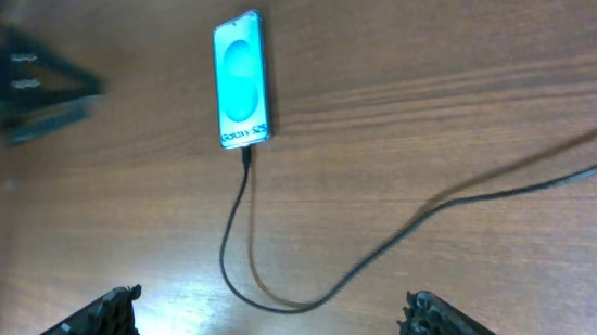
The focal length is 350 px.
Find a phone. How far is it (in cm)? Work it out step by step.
Position in the image: (239, 46)
Edges: (235, 19), (246, 144)
Size in the image = √((246 - 235)² + (144 - 19)²) = 125 px
Physical size ≈ 14.9 cm
Distance = focal length · physical size / size in the image = 350 · 14.9 / 125 = 41.7 cm
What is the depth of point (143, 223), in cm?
50.5
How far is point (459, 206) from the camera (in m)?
0.283
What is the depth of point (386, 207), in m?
0.316
